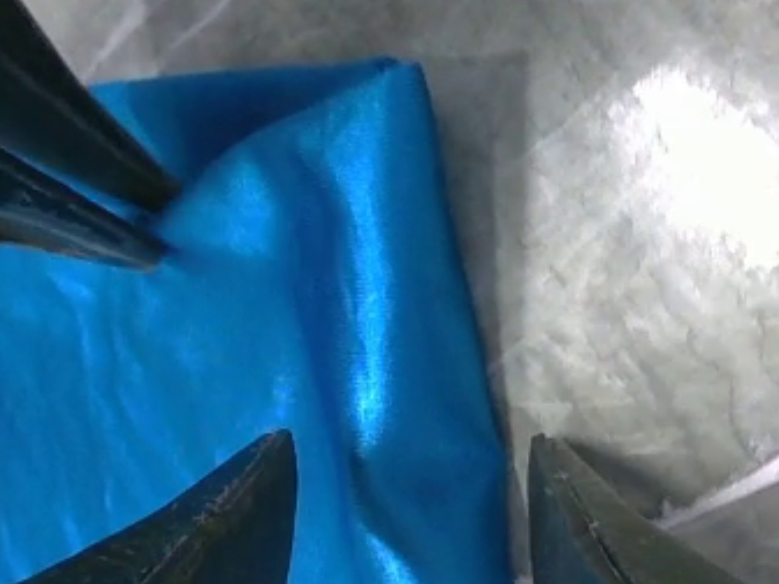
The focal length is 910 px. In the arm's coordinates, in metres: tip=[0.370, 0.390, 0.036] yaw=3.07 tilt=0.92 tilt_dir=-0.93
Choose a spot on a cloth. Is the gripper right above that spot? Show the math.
Cloth: at (68, 390)
Spot straight below the gripper: (442, 444)
Gap right in the picture ≈ -0.140 m
Gap up in the picture ≈ -0.017 m (as if seen from straight overhead; perspective puts the point's pixel above the landing spot)
Picture right, in the arm's axes = (cos(yaw), sin(yaw)) = (cos(3.07), sin(3.07)) = (-0.997, 0.072)
Picture up, in the arm's axes = (-sin(yaw), cos(yaw)) = (-0.072, -0.997)
Move = gap right × picture right + gap up × picture up = -0.140 × (-0.997, 0.072) + (-0.017) × (-0.072, -0.997) = (0.141, 0.007) m
New position = tip + move = (0.370, 0.390) + (0.141, 0.007) = (0.511, 0.397) m
Distance to move = √(0.141² + 0.007²) = 0.141 m
Lined up (within 0.02 m)? 0.141 ≥ 0.02, so no
